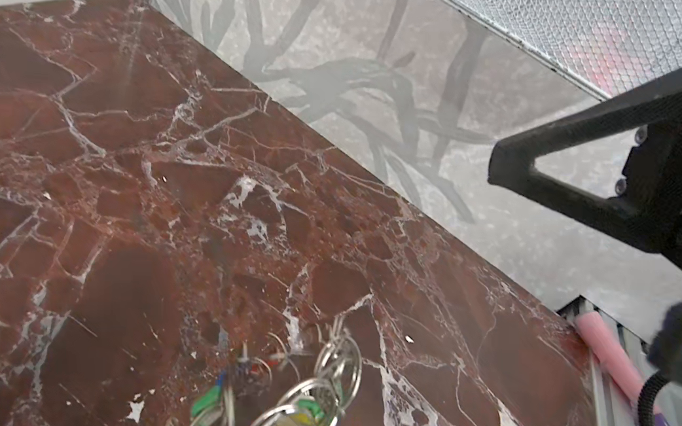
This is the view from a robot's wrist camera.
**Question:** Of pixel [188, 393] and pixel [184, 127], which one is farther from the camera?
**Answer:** pixel [184, 127]

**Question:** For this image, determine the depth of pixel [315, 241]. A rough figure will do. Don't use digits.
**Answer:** forty-three centimetres

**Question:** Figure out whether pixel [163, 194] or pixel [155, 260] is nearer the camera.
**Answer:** pixel [155, 260]

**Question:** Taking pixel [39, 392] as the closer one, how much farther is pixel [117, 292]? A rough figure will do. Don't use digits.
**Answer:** seven centimetres

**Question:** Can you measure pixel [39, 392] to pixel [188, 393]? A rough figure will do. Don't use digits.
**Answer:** nine centimetres

